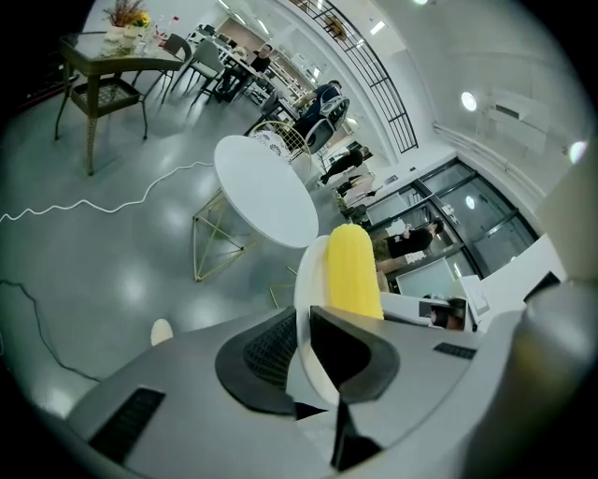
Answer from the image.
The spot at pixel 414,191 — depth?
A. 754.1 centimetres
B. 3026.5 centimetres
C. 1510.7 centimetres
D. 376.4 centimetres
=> D. 376.4 centimetres
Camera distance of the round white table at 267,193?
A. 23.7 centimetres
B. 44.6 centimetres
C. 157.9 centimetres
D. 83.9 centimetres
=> B. 44.6 centimetres
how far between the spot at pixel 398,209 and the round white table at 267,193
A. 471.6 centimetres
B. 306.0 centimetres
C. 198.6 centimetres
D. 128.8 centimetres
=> A. 471.6 centimetres
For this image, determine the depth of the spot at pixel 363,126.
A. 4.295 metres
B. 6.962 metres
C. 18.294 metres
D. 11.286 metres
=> A. 4.295 metres
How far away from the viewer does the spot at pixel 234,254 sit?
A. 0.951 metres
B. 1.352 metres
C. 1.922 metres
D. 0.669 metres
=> A. 0.951 metres
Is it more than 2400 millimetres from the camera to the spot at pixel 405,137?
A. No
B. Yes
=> B. Yes
